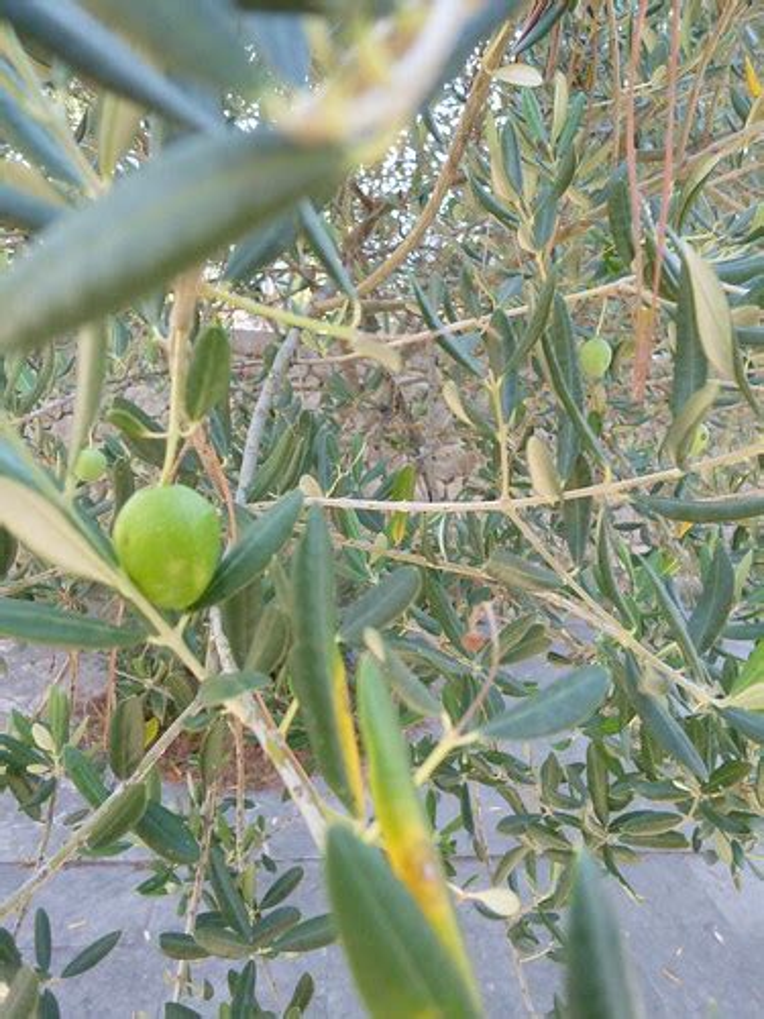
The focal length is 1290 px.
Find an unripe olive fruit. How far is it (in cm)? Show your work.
Position in the image: (168, 545)
Endpoints: (157, 488), (180, 610)
Size in the image = √((180 − 157)² + (610 − 488)²) = 124 px
Physical size ≈ 1.9 cm
Depth = focal length × physical size ÷ size in the image = 1290 × 1.9 ÷ 124 = 19.8 cm
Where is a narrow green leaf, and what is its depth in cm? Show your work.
Position in the image: (406, 816)
Endpoints: (361, 661), (475, 999)
Size in the image = √((475 − 361)² + (999 − 661)²) = 357 px
Physical size ≈ 4.1 cm
Depth = focal length × physical size ÷ size in the image = 1290 × 4.1 ÷ 357 = 14.8 cm
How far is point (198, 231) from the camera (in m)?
0.12
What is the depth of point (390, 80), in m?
0.11
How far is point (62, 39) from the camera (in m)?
0.14
